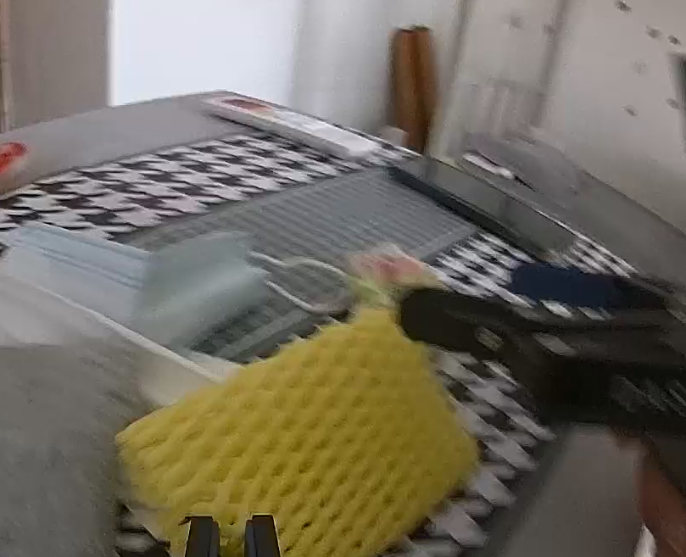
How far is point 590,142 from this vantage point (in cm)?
204.1

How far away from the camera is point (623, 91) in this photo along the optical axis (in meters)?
1.883

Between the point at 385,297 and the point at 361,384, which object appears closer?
the point at 361,384

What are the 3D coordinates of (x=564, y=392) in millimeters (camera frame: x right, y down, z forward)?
(53, 24, 113)

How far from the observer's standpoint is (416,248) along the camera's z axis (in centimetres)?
34.2

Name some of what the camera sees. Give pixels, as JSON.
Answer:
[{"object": "net", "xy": [301, 435]}]

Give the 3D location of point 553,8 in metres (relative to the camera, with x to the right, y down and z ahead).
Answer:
(0.957, -1.203, 1.932)

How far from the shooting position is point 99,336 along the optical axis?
160mm

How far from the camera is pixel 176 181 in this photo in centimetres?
36.6

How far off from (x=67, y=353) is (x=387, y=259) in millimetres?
153

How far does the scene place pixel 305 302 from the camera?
26.0cm

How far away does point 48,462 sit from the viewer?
0.124m

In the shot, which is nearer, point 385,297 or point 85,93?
point 385,297

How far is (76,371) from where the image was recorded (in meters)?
0.148

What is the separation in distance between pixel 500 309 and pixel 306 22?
1.850m

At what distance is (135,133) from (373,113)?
78.41 inches

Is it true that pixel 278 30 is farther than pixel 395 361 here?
Yes

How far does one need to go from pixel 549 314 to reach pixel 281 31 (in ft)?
5.800
